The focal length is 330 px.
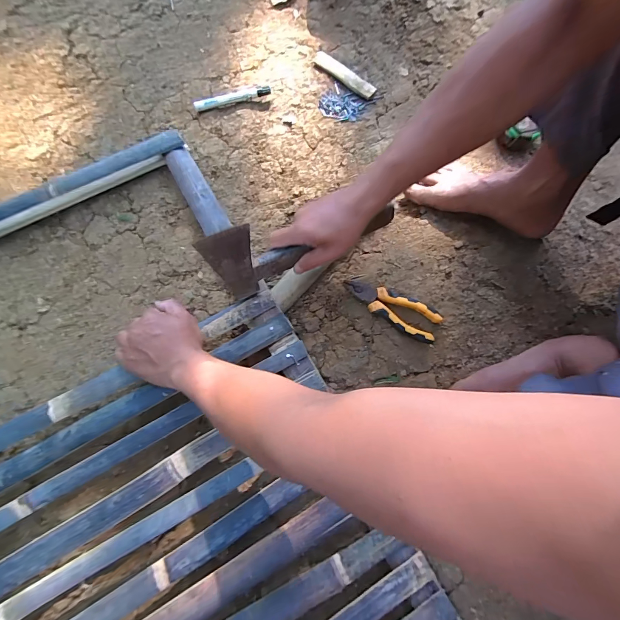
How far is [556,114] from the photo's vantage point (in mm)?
396

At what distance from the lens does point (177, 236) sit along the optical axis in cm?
55.8

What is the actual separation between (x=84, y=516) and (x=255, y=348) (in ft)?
0.96

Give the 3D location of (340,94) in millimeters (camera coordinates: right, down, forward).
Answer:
(59, -418, 642)

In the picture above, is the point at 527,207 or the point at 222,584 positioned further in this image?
the point at 527,207

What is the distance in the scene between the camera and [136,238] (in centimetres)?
55.9

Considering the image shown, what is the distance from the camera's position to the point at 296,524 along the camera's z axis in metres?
0.42

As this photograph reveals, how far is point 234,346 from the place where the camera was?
46.6 centimetres

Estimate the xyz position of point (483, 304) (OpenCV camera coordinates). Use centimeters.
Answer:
(27.1, -0.8, 51.7)

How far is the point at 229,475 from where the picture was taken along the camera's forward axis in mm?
430

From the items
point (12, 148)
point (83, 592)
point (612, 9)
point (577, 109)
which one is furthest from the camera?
point (12, 148)

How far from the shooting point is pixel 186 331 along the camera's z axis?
1.436ft

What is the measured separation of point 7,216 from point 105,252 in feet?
0.49

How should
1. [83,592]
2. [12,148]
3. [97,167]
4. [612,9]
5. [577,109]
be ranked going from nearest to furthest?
1. [612,9]
2. [577,109]
3. [83,592]
4. [97,167]
5. [12,148]

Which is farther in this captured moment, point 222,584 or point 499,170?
point 499,170

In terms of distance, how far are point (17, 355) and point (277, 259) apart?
43.5cm

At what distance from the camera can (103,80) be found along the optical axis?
2.150ft

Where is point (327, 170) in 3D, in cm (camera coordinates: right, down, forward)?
(3.1, -24.9, 59.3)

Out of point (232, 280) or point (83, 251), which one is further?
point (83, 251)

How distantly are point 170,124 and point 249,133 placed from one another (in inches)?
6.00

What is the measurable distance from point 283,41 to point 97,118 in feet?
1.31

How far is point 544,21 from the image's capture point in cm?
26.9

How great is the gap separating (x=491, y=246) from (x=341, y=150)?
1.027 feet
